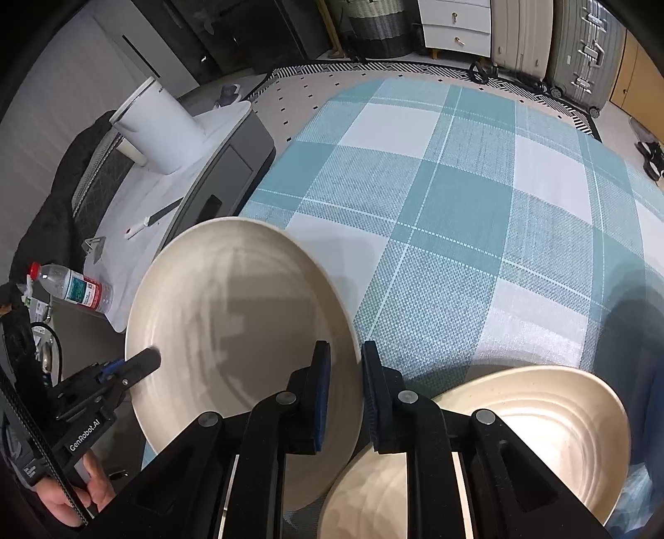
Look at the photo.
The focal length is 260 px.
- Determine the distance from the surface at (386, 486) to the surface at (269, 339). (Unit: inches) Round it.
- 4 in
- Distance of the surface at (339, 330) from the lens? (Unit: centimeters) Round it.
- 13 cm
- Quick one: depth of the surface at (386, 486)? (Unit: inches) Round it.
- 4 in
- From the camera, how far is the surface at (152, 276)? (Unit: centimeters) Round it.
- 14 cm
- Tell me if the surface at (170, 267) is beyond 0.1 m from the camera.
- yes
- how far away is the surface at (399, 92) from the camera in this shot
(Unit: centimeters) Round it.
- 19 cm
